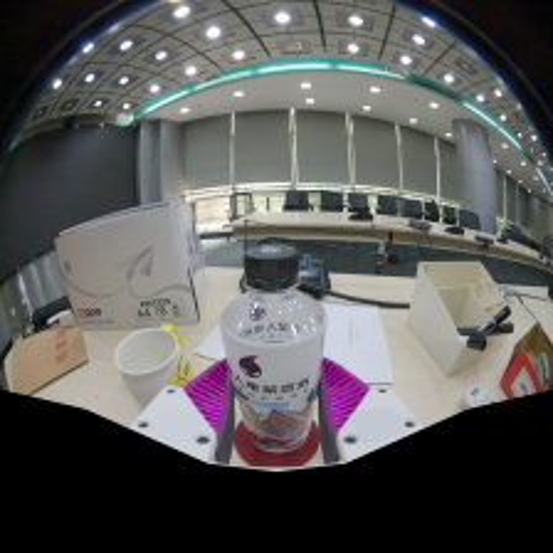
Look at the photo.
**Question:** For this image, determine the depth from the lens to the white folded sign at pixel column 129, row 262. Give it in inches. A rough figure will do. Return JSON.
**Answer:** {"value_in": 12}

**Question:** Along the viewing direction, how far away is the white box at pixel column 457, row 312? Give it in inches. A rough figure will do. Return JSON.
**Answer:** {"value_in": 11}

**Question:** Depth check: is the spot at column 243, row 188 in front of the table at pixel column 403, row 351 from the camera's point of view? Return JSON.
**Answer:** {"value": false}

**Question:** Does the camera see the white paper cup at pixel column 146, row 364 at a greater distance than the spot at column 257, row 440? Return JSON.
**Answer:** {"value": true}

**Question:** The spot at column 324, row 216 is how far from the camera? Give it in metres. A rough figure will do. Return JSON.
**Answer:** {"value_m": 2.05}

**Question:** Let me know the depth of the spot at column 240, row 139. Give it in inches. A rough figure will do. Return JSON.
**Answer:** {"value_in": 175}

